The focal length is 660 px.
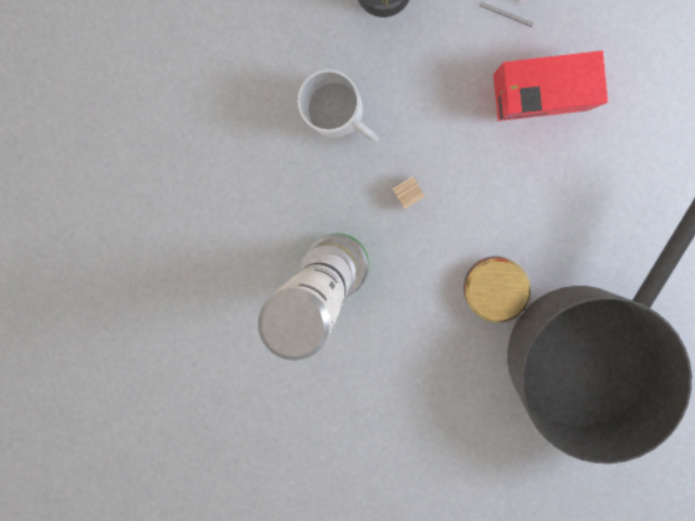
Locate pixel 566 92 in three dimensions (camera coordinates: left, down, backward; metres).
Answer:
(-0.265, -0.204, -0.781)

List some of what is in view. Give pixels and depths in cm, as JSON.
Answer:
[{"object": "can", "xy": [497, 289], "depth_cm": 86.1}, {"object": "block", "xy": [408, 192], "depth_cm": 85.9}]

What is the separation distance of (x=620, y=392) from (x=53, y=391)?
0.780 m

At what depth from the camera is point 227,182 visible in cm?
90.6

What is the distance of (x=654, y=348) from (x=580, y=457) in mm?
189

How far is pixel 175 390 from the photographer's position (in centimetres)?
94.1

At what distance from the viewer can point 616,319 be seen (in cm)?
88.5

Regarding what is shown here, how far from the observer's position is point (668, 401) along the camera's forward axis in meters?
0.820

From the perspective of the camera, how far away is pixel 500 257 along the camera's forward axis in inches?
34.34

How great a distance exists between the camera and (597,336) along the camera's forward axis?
88.9 cm

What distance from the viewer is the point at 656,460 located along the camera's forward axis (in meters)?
0.905

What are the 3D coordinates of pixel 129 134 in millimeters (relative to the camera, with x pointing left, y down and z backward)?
(297, -173, -908)

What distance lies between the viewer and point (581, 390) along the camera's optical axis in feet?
2.945

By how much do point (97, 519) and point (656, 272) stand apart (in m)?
0.817

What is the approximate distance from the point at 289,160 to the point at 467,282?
28.8 centimetres
